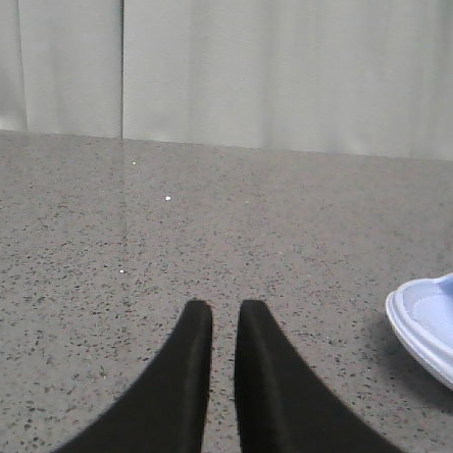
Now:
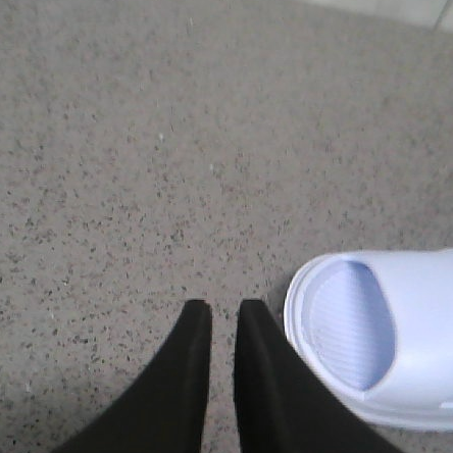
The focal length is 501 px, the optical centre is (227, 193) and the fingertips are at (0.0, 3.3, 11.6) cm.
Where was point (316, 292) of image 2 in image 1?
[415, 303]
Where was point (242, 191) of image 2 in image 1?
[323, 260]
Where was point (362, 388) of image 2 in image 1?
out of view
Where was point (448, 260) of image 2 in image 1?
out of view
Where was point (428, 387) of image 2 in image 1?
out of view
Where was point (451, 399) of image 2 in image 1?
out of view
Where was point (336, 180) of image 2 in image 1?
[411, 252]
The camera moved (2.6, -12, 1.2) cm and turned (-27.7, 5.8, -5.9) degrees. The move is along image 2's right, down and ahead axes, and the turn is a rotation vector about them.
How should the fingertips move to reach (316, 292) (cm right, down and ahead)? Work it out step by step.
Same point in image 1: (415, 303)
Lens distortion: small
Corrected for the turn = (415, 303) rotated by (27.7, -5.8, 5.9) degrees = (360, 72)
Shift in y = 72 - 292 = -220 px
Pixels from centre = 72 - 193 = -121 px
Depth = (focal length * move down - pixels from centre * move ahead) / shift = (501 * (-12) - (-121) * 1.2) / (-220) = (-6012 - (-145.2)) / (-220) = -5866.8 / (-220) = 26.7 cm
Right of the camera = (x - centre x) * depth / focal length = (316 - 227) * 26.7 / 501 = 4.7 cm
Down from the camera = (y - centre y) * depth / focal length = (292 - 193) * 26.7 / 501 = 5.3 cm
Offset = (right, down, depth) - fingertips = (4.7, 5.3, 26.7) - (0.0, 3.3, 11.6) = (4.7, 2.0, 15.1) cm
Between the fingers? no
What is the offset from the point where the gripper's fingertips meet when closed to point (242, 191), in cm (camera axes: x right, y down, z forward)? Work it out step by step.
Same point in image 1: (323, 260)
Lens distortion: small
Corrected for the turn = (323, 260) rotated by (27.7, -5.8, 5.9) degrees = (279, 18)
Shift in y = 18 - 191 = -173 px
Pixels from centre = 18 - 193 = -175 px
Depth = (focal length * move down - pixels from centre * move ahead) / shift = (501 * (-12) - (-175) * 1.2) / (-173) = (-6012 - (-210)) / (-173) = -5802 / (-173) = 33.5 cm
Right of the camera = (x - centre x) * depth / focal length = (242 - 227) * 33.5 / 501 = 1.0 cm
Down from the camera = (y - centre y) * depth / focal length = (191 - 193) * 33.5 / 501 = -0.1 cm
Offset = (right, down, depth) - fingertips = (1.0, -0.1, 33.5) - (0.0, 3.3, 11.6) = (1.0, -3.4, 21.9) cm
Between the fingers? no
